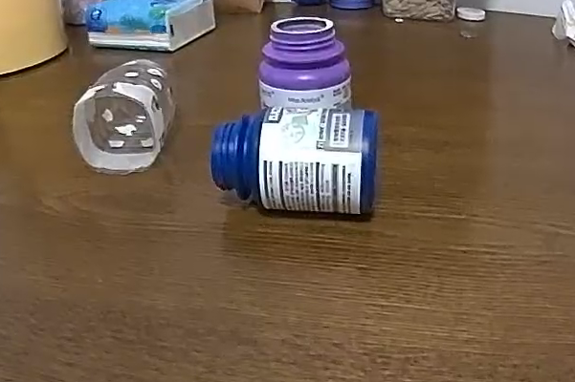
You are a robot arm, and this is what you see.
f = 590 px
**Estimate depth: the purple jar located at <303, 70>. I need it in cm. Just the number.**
36.7

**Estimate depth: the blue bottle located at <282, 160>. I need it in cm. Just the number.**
33.3

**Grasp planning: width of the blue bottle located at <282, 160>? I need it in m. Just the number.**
0.059

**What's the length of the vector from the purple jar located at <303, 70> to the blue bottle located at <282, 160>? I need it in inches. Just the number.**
2.9

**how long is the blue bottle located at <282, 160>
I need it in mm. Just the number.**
98

